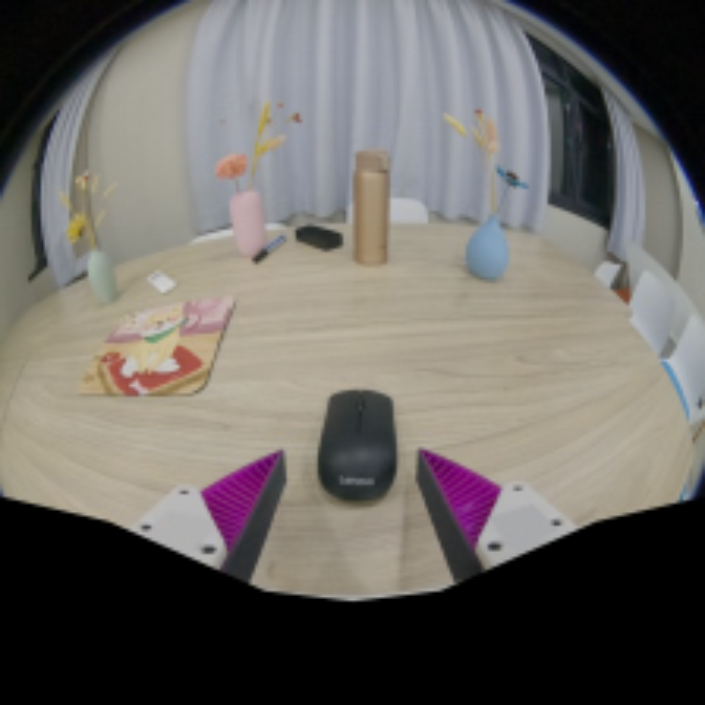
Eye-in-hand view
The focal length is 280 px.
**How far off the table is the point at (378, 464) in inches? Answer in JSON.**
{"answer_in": 1.2}

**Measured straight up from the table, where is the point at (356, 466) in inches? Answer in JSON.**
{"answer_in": 1.3}

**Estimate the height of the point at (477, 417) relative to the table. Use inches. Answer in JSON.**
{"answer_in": 0.0}

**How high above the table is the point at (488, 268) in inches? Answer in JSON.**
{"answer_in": 1.3}

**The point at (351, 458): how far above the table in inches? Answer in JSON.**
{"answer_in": 1.3}

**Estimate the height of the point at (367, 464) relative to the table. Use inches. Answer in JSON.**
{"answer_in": 1.3}

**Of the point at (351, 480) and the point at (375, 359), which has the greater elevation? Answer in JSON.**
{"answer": "point at (351, 480)"}

